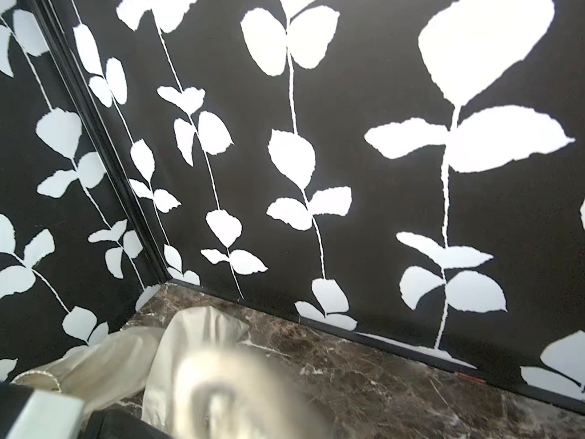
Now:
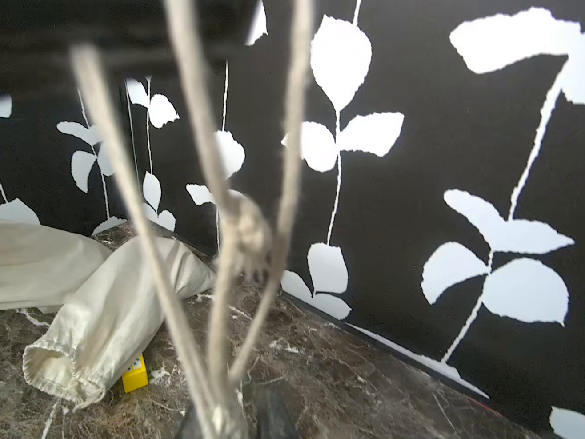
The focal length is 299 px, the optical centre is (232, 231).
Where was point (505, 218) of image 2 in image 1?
[443, 247]
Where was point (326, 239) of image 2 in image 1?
[322, 275]
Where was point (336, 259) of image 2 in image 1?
[334, 288]
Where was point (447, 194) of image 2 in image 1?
[399, 235]
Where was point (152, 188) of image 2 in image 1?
[172, 256]
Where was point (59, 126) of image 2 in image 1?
[90, 238]
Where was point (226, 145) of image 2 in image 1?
[224, 219]
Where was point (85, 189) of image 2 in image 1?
[120, 276]
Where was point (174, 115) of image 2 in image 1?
[176, 203]
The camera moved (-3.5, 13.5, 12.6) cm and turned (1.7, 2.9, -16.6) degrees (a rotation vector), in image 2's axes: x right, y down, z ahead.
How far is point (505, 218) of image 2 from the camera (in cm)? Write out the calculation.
Match in image 1: (443, 247)
Lens distortion: small
With the camera's turn undone = (443, 247) rotated by (-1.7, -2.9, 16.6) degrees = (408, 311)
Disparity in x = 408 - 505 = -97 px
Pixels from centre = 408 - 232 = 176 px
Depth = (focal length × move right - pixels from centre × move ahead) / disparity = (299 × (-3.5) - 176 × 12.6) / (-97) = (-1046.5 - 2217.6) / (-97) = -3264.1 / (-97) = 33.7 cm
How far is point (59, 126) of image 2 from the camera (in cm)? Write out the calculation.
Match in image 1: (90, 238)
Lens distortion: small, but non-square pixels can throw off triangulation
Depth by eye ≈ 63.1 cm
